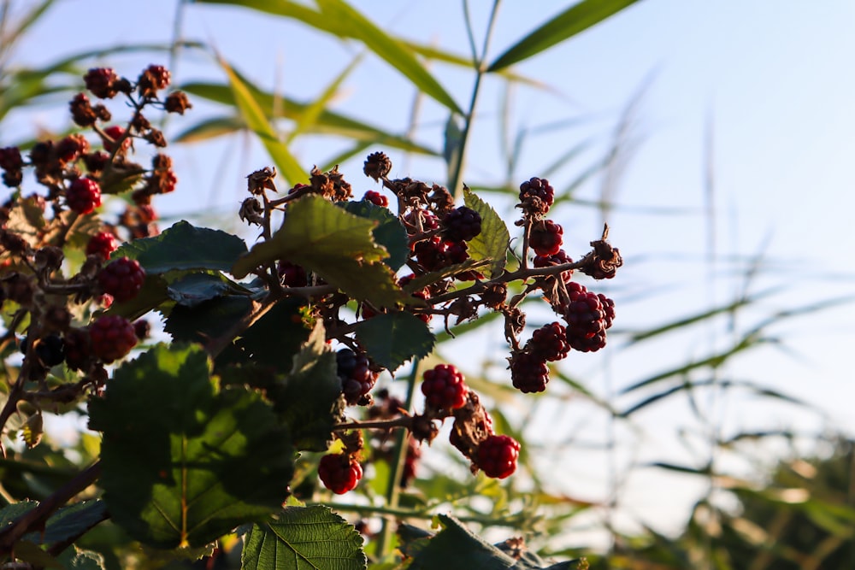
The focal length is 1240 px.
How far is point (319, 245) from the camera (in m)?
0.336
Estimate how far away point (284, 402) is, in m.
0.331
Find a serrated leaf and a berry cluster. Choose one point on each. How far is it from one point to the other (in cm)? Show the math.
Serrated leaf: pixel (186, 450), depth ≈ 32.3 cm
Berry cluster: pixel (445, 299), depth ≈ 36.1 cm
Offset in the image plane ≈ 7.8 cm
Depth offset = 36.1 − 32.3 = 3.8 cm
Total distance = √(offset in the image plane² + depth offset²) = √(7.8² + 3.8²) = 8.7 cm
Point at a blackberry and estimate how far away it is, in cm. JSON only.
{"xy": [355, 375], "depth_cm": 35.1}
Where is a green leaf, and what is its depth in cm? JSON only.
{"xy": [293, 114], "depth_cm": 83.3}
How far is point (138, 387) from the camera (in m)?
0.317
